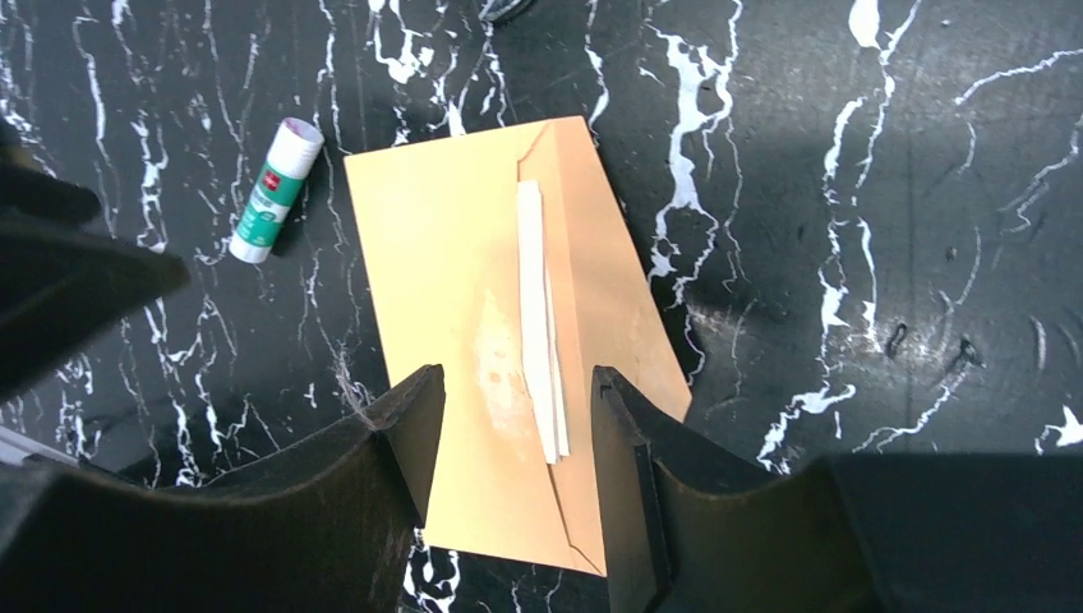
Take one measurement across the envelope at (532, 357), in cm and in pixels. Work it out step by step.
Real size ≈ 22.0 cm
Opposite edges: (483, 132), (579, 570)
Size in pixels = √((579 − 483)² + (570 − 132)²) = 448 px
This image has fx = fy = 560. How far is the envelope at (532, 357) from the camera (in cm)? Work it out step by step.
Depth = focal length × real size ÷ size in pixels = 560 × 22.0 ÷ 448 = 27.5 cm
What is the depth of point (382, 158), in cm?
26.4
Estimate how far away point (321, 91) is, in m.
0.269
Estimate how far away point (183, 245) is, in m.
0.339
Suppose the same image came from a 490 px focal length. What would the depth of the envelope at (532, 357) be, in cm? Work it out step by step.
Depth = focal length × real size ÷ size in pixels = 490 × 22.0 ÷ 448 = 24.1 cm
